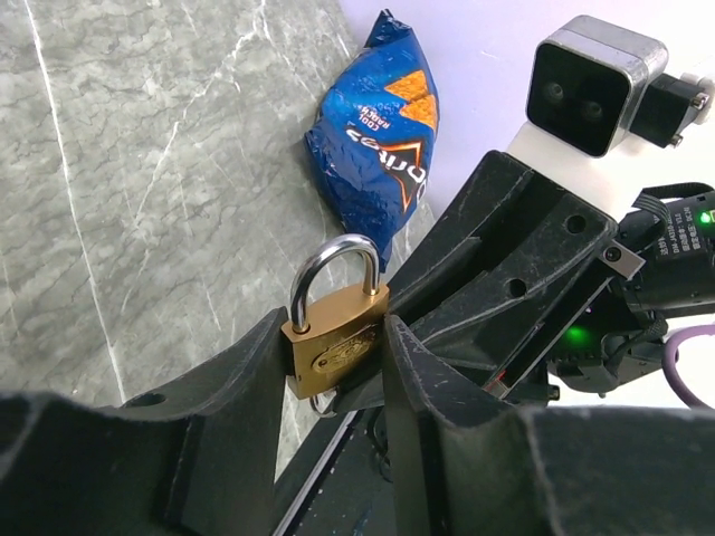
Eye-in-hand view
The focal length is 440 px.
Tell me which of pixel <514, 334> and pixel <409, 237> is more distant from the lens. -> pixel <409, 237>
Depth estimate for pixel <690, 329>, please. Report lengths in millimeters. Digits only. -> 289
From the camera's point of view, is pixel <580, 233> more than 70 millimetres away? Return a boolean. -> true
